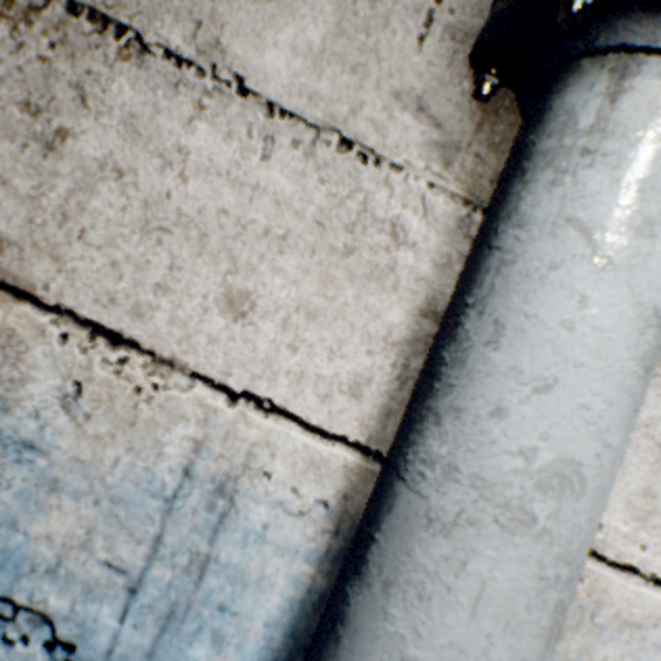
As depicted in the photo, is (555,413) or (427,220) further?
(427,220)

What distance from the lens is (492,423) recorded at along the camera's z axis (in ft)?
2.14

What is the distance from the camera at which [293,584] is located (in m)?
0.75

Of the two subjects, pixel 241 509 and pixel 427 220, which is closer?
pixel 241 509

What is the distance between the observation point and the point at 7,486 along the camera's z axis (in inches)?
26.6

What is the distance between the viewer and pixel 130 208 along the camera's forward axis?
29.8 inches

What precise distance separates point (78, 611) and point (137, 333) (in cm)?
31

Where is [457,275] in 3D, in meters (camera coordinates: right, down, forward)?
(0.15, -0.06, 0.86)

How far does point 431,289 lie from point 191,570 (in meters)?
0.44

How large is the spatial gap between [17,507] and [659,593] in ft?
2.56

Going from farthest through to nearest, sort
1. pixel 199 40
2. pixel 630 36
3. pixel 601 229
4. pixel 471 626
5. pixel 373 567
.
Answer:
pixel 199 40, pixel 630 36, pixel 601 229, pixel 373 567, pixel 471 626

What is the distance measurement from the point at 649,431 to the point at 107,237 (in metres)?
0.71

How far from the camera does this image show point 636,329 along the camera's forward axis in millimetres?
687

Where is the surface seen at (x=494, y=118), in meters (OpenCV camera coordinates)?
(0.20, -0.26, 0.90)

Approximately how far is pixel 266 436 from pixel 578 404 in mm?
325

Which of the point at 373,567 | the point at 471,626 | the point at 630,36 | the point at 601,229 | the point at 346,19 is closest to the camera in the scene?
the point at 471,626

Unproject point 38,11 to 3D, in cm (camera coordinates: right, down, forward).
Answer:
(-34, -36, 76)

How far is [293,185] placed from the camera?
0.82 m

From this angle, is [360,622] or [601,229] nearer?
[360,622]

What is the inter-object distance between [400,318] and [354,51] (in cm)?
33

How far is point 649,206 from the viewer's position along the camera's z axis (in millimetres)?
704

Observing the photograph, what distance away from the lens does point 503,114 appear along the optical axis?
35.5 inches

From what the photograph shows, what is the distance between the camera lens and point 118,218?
751 millimetres
